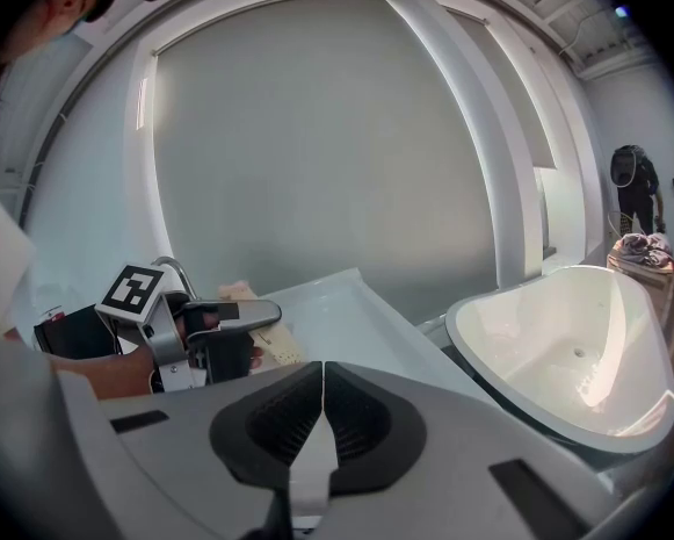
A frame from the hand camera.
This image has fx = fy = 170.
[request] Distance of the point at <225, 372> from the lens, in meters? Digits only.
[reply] 0.159
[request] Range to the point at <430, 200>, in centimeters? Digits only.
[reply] 65.7
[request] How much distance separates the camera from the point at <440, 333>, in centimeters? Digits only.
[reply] 69.5
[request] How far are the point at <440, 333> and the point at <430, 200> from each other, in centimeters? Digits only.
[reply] 57.3
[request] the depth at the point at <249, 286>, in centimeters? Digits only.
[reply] 64.7
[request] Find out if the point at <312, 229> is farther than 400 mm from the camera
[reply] yes
